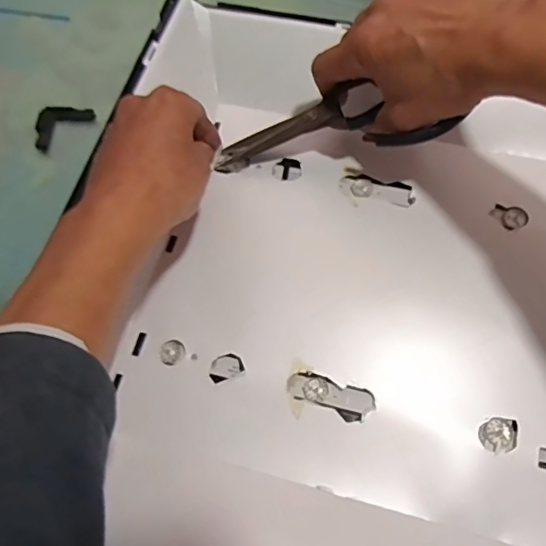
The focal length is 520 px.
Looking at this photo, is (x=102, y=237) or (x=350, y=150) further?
(x=350, y=150)

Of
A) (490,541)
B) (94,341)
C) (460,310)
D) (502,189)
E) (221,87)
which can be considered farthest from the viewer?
(221,87)

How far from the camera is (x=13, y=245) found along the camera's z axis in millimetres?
396

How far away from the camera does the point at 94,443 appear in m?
0.23

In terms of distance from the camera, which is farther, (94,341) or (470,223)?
(470,223)

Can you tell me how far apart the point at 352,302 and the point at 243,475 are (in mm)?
133

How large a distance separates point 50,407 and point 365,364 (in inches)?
7.97

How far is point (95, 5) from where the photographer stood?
50.3 centimetres

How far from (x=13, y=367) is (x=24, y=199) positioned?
239 millimetres

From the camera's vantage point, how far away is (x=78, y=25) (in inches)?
19.36

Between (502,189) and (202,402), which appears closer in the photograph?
(202,402)

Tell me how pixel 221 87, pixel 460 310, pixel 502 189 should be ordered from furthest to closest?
pixel 221 87, pixel 502 189, pixel 460 310

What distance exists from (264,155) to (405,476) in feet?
0.84

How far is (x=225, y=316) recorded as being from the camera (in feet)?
1.20

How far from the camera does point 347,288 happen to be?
360 mm

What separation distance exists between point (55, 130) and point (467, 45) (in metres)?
0.32

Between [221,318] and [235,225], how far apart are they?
75mm

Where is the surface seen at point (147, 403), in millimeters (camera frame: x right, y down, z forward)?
(-82, 85, 336)

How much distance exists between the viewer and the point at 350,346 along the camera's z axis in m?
0.35

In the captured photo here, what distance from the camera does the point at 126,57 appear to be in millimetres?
475

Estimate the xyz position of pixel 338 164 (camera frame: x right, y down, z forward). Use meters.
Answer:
(0.052, -0.086, 0.409)

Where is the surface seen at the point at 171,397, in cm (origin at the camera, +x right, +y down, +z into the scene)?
(-6.6, 8.1, 33.8)

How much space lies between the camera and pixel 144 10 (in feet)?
1.63
